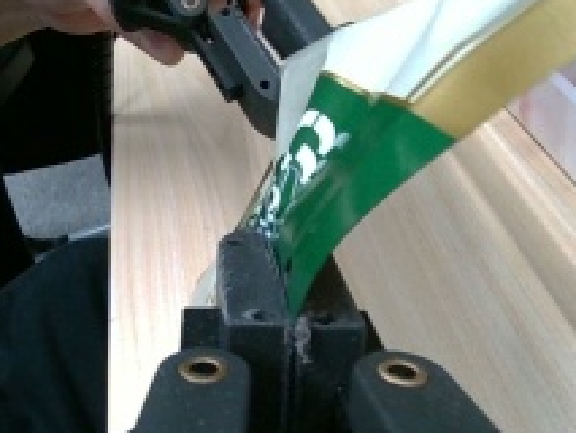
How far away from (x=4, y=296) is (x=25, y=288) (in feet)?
0.06

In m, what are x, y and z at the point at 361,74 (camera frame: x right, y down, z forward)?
(0.010, -0.019, 0.082)

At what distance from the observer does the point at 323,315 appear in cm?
8.1

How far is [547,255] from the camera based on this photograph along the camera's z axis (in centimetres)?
21.9

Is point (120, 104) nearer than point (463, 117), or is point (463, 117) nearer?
point (463, 117)

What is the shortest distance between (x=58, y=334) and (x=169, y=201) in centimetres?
9.8

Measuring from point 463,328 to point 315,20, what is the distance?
0.11 metres

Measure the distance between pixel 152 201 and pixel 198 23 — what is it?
0.14 metres

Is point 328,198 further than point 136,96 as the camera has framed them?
No

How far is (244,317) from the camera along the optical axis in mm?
77

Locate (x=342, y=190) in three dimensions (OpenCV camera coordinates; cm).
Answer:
(0.7, -0.3, 7.9)

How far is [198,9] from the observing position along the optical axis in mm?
180

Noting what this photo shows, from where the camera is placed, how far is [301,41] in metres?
0.18

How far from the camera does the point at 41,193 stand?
1488mm

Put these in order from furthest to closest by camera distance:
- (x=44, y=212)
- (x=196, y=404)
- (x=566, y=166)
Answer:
(x=44, y=212), (x=566, y=166), (x=196, y=404)

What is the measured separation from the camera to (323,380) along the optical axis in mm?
78

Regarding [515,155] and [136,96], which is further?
[136,96]

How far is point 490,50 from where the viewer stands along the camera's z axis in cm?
6.6

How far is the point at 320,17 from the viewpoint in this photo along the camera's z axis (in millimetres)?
182

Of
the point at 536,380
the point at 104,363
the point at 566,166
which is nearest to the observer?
the point at 536,380

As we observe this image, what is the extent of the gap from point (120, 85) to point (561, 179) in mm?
295

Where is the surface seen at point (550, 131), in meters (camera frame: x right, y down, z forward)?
(0.097, -0.032, 0.234)

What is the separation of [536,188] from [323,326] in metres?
0.19
